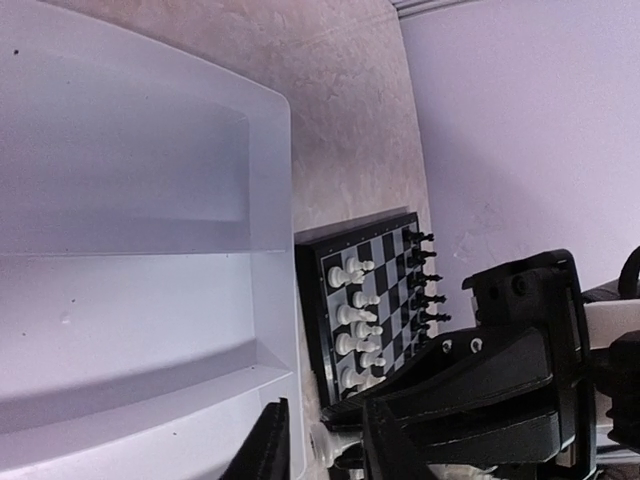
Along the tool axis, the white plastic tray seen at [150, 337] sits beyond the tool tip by 2.7 in.
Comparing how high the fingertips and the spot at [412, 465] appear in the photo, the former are higher.
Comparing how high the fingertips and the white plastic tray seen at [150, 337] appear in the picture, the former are lower.
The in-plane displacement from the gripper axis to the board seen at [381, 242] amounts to 2.7 in right and 3.4 in down.
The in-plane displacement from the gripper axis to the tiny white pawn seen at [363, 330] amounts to 1.6 in right and 5.3 in down.
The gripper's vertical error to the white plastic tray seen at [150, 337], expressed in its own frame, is 1.4 in down.
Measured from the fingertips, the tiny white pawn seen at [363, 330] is 9.5 in away.
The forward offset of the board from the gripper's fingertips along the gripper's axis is 11.4 in.
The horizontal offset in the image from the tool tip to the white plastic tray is 3.7 in left.
